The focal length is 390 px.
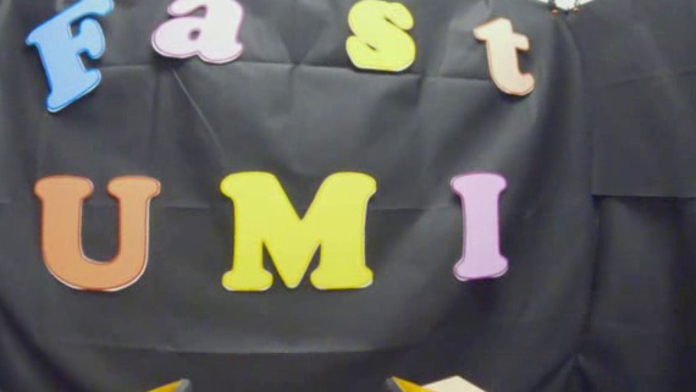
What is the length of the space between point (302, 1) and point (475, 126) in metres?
0.60

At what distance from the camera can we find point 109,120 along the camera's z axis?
80.3 cm

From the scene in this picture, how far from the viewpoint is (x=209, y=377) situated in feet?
2.64

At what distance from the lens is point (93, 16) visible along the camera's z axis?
2.655 feet

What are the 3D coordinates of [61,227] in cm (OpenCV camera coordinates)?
(-67.6, 8.0, 75.4)

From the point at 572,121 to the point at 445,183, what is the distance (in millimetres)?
538

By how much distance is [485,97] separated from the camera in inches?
40.80

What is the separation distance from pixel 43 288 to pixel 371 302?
2.685 ft

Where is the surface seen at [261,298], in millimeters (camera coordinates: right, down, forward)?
(-193, 268, 855)

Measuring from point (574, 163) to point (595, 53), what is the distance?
0.46 metres

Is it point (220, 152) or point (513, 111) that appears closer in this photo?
point (220, 152)

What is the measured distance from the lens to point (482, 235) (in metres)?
0.98

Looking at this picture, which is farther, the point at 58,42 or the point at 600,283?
the point at 600,283

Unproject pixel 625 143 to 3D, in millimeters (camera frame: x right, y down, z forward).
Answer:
(848, -190, 955)

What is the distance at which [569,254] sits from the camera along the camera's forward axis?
1.03 m

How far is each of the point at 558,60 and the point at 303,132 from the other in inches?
36.35

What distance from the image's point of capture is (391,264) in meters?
0.93

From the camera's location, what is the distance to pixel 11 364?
2.184ft

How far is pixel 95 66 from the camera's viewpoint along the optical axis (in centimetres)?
80.1

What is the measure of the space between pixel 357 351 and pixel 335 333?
0.08m

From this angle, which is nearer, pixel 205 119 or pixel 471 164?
pixel 205 119
